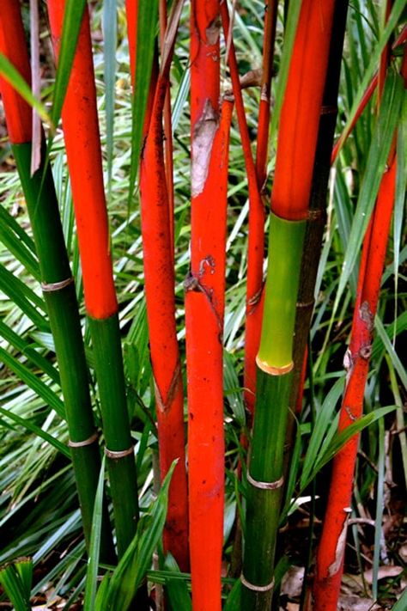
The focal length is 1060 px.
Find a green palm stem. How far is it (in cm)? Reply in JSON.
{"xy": [98, 275], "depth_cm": 128.9}
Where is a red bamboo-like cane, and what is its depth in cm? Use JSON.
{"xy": [164, 323], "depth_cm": 131.8}
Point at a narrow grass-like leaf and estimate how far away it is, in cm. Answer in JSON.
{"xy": [372, 173], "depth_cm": 116.8}
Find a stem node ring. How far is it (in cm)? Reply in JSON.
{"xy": [265, 483], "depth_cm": 130.1}
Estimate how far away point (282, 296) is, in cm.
116.5
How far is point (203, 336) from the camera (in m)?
1.217
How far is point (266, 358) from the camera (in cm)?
121.3
